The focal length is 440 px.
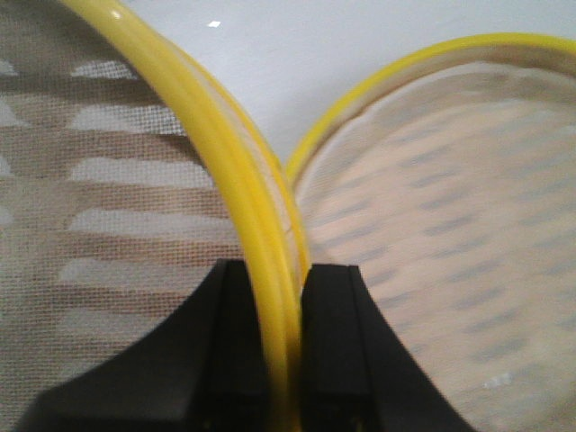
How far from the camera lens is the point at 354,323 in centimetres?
8.9

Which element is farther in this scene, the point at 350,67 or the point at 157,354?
the point at 350,67

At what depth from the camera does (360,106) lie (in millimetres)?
235

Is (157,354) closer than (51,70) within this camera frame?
Yes

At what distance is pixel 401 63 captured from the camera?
0.22m

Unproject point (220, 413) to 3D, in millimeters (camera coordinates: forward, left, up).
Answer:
(73, 11, -36)

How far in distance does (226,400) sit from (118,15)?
0.08 m

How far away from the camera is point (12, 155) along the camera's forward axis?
0.512ft

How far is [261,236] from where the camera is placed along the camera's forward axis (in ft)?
0.30

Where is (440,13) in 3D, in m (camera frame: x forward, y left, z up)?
(0.292, -0.100, 0.120)

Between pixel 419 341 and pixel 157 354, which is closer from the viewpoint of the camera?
pixel 157 354

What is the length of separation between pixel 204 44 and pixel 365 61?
0.368 feet

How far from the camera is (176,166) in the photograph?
0.490ft

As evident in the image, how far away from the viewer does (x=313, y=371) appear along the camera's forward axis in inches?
2.99

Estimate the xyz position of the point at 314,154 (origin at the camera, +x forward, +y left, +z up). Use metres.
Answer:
(0.233, -0.014, 0.022)

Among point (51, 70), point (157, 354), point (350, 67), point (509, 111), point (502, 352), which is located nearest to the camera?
point (157, 354)

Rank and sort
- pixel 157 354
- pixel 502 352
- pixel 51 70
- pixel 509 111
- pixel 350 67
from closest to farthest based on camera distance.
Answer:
1. pixel 157 354
2. pixel 51 70
3. pixel 502 352
4. pixel 509 111
5. pixel 350 67

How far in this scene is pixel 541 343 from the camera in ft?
0.75

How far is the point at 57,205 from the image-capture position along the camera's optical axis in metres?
0.16

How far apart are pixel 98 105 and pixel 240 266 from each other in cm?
8.2

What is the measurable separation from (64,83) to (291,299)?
11.3cm

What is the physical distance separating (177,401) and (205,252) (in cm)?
8.5

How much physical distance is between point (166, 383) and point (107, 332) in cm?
9.7
